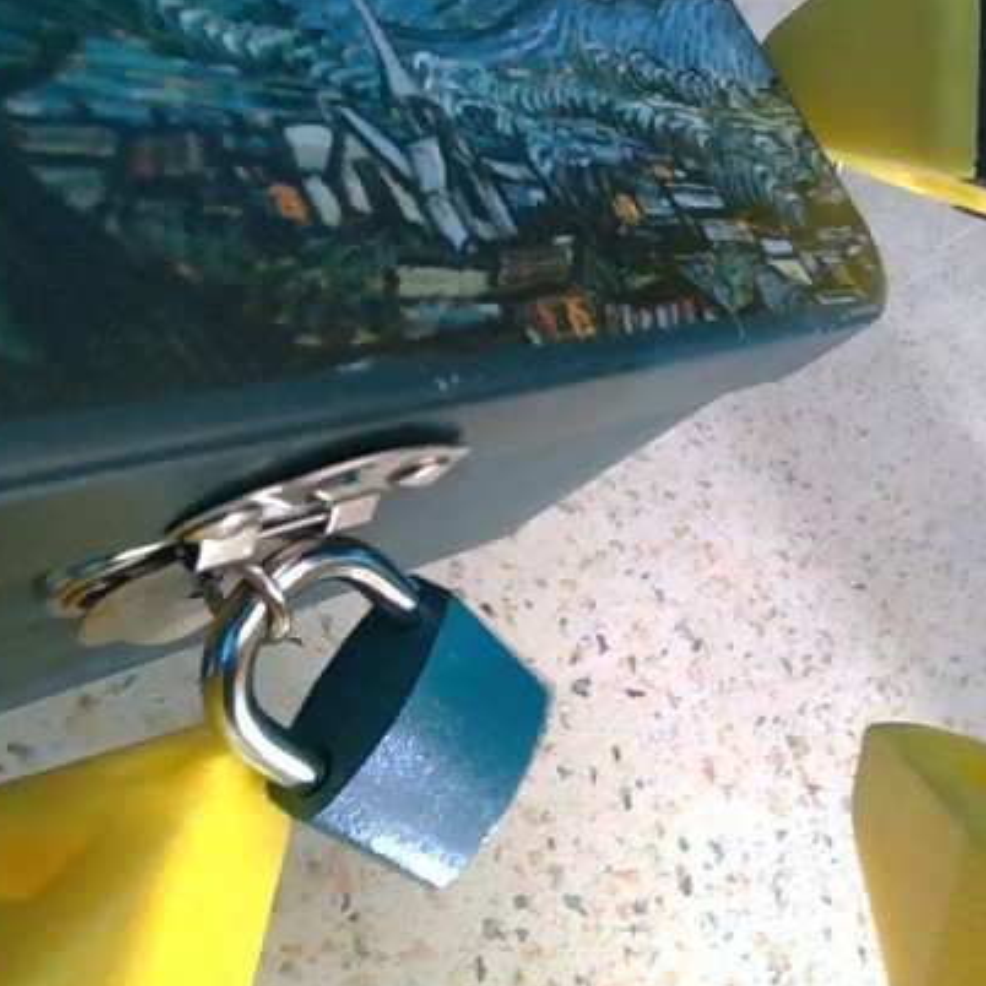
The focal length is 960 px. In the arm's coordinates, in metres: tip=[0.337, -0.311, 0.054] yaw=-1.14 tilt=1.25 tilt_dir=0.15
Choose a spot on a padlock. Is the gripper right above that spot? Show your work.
Padlock: pixel (405, 751)
Going straight down, the gripper lands at: (351, 856)
Error right in the picture ≈ -0.020 m (measured in the arm's xy plane; from this camera angle, the point appears right of the landing spot)
Error up in the picture ≈ -0.004 m
Picture right, in the arm's axes = (cos(yaw), sin(yaw)) = (cos(-1.14), sin(-1.14)) = (0.418, -0.909)
Picture up, in the arm's axes = (-sin(yaw), cos(yaw)) = (0.909, 0.418)
Move = error right * picture right + error up * picture up = -0.020 * (0.418, -0.909) + (-0.004) * (0.909, 0.418) = (-0.012, 0.017) m
New position = tip + move = (0.337, -0.311) + (-0.012, 0.017) = (0.325, -0.294) m
Distance to move = sqrt((-0.012)^2 + 0.017^2) = 0.021 m
Lined up (within 0.02 m)? 0.021 >= 0.02, so no
